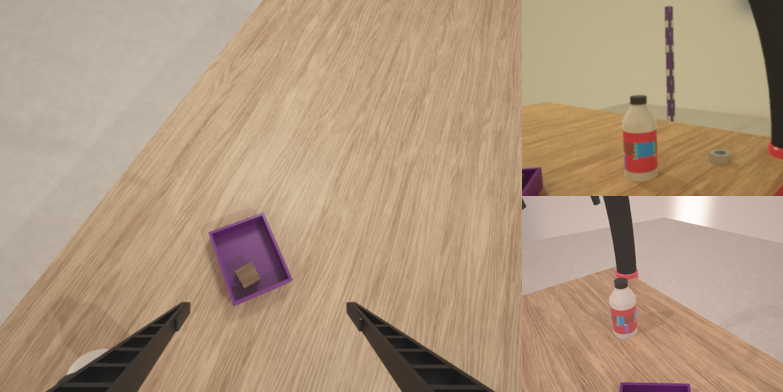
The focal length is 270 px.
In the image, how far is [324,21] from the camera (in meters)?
0.744

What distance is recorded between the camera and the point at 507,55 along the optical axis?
733 millimetres

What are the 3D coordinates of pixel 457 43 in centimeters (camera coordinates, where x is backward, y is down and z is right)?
(-73.9, -41.2, 53.2)

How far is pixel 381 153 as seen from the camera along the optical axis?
0.579 m

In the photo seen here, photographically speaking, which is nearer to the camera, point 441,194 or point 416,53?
point 441,194

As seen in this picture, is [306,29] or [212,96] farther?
[306,29]

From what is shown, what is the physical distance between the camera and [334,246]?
0.491 metres

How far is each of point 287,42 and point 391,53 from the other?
0.895 feet

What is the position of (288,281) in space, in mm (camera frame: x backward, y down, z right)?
(-428, 134, 43)

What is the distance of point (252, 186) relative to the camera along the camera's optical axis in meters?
0.530

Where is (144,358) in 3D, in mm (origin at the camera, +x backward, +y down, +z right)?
(-92, 55, -39)

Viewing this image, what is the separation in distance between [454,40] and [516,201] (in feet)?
1.559

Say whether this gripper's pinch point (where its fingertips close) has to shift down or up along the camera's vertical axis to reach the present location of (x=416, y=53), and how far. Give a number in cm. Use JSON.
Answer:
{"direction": "up", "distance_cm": 43.0}

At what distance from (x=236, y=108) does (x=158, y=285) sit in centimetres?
39.0

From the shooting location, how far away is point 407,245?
1.645 feet

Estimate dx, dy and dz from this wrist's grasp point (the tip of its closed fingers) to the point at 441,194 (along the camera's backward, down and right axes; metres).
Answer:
(-0.406, -0.060, 0.359)

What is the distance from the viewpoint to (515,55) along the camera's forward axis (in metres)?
0.735

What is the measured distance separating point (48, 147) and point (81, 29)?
1007mm

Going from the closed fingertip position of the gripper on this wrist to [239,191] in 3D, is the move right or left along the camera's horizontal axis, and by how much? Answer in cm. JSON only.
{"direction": "left", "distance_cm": 4.5}

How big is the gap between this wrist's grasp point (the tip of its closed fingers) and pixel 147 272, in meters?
0.374

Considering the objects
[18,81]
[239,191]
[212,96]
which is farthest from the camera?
[18,81]

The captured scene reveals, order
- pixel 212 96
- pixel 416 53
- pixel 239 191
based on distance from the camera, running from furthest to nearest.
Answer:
1. pixel 416 53
2. pixel 212 96
3. pixel 239 191

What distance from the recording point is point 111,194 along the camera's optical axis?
0.506 meters

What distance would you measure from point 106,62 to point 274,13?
1599mm

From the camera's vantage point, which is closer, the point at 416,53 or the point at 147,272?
the point at 147,272

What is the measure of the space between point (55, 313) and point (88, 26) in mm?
2299

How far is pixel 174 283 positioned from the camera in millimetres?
450
